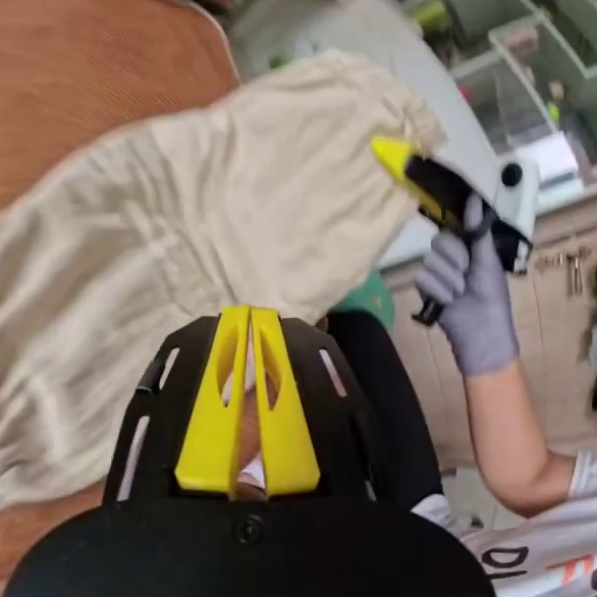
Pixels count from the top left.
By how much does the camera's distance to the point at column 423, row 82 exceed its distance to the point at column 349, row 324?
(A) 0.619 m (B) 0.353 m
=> (A) 0.619 m
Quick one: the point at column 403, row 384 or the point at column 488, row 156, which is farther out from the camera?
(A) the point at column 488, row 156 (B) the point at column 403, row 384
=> (A) the point at column 488, row 156
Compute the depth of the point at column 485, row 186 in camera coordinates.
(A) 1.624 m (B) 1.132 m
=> (B) 1.132 m
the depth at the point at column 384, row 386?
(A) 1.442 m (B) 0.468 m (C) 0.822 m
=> (B) 0.468 m
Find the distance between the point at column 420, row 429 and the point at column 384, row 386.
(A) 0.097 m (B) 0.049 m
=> (A) 0.097 m
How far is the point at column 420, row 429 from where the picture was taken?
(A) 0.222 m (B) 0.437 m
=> (B) 0.437 m
